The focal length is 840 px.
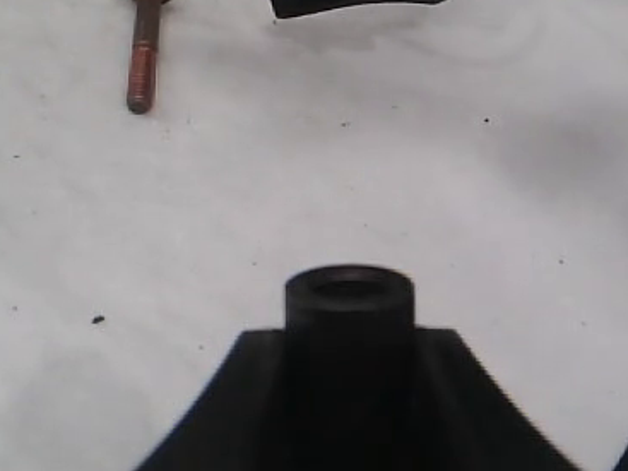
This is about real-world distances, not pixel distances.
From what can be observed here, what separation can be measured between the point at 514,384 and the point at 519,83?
0.178m

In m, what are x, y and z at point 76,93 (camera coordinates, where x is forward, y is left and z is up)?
(0.298, 0.084, 0.050)

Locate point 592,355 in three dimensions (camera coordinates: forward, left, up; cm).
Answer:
(31.9, -10.4, -4.4)

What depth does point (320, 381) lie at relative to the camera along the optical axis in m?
0.105

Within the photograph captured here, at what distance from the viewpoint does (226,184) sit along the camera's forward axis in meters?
0.300

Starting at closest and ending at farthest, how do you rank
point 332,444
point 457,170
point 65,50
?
point 332,444
point 65,50
point 457,170

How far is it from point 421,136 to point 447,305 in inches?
3.40

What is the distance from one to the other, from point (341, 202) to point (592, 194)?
134 millimetres

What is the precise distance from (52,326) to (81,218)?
4.0 centimetres

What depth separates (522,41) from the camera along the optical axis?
443 mm

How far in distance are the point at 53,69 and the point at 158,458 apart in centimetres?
24.2

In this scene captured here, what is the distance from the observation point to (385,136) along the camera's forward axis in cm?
35.0

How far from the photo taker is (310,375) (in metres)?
0.106

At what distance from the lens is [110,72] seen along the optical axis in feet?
1.020

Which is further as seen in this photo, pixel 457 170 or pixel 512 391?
pixel 457 170

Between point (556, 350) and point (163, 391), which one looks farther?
point (556, 350)

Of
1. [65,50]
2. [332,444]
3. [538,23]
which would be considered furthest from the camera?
[538,23]

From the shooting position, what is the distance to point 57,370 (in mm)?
236

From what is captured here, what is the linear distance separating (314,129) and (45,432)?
160 mm

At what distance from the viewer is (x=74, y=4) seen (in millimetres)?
325

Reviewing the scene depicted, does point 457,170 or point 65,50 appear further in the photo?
point 457,170

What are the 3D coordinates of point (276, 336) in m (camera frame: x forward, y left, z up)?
(0.114, 0.005, -0.013)

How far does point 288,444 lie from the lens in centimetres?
11.0
